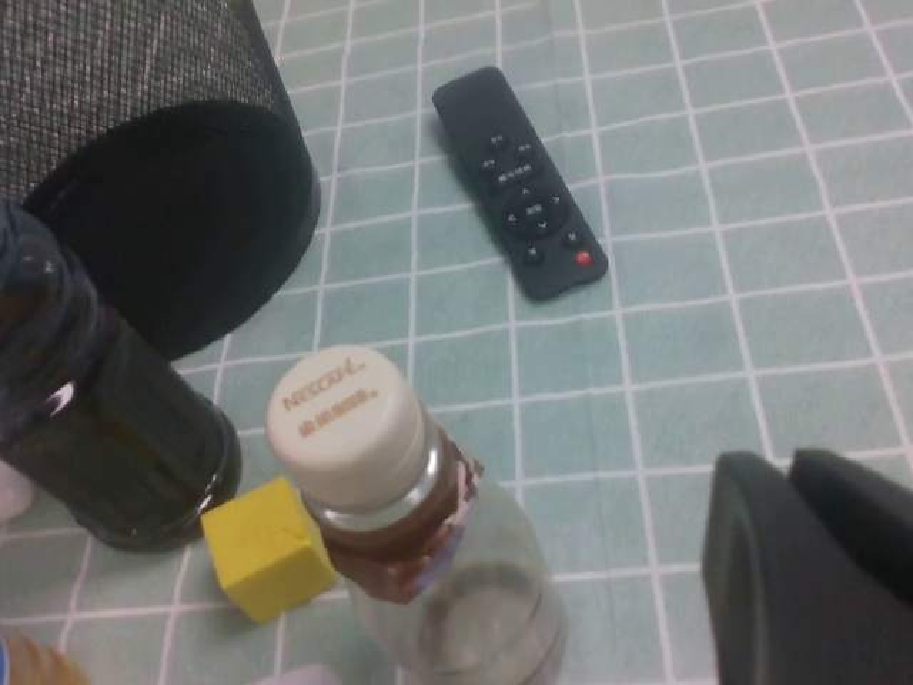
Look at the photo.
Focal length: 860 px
need width of the white cap @ x=344, y=413
Answer in inches.
Answer:
1.3 inches
How wide should I open the fingers to get around the black remote @ x=537, y=221? Answer in inches.
Answer:
1.6 inches
Which sits further from the lens, the black remote @ x=537, y=221 or the squat brown-tinted bottle @ x=106, y=428?
Answer:
The black remote
How far from the white cap @ x=344, y=413 is the black remote @ x=537, y=221? Answer in inches.
Answer:
10.1 inches
